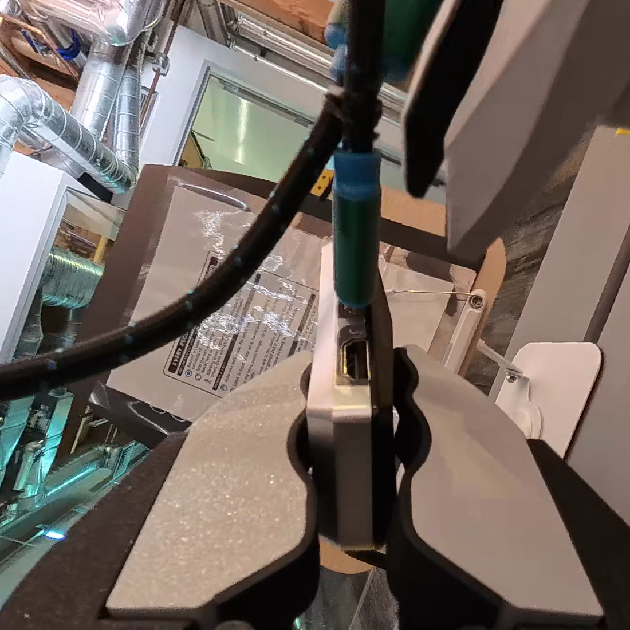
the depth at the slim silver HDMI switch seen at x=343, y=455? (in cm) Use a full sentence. In this image, the depth of the slim silver HDMI switch seen at x=343, y=455 is roughly 8.6 centimeters.
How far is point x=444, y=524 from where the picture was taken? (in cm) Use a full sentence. Measured from the camera, point x=444, y=524 is 6.9 centimeters away.
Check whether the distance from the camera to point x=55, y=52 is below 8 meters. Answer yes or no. yes
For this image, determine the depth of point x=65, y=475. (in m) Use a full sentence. The camera sees point x=65, y=475 at a depth of 4.943 meters.
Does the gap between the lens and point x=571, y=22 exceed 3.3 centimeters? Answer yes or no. yes
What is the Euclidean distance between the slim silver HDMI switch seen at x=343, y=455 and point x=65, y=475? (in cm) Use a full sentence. The 3D distance between the slim silver HDMI switch seen at x=343, y=455 and point x=65, y=475 comes to 577.5 centimeters.
